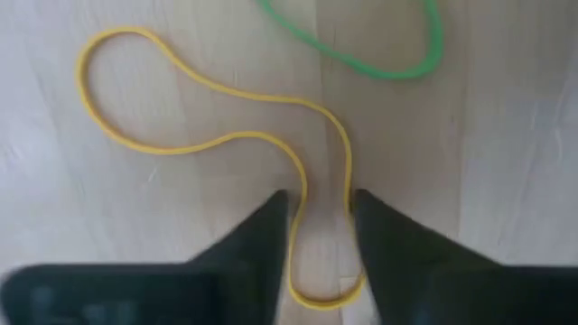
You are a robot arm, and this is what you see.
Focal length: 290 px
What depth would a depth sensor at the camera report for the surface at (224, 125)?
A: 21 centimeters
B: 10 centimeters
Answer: B
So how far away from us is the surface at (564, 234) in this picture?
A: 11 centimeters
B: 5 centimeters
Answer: A
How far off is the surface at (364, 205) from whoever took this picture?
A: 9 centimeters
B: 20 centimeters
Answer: A
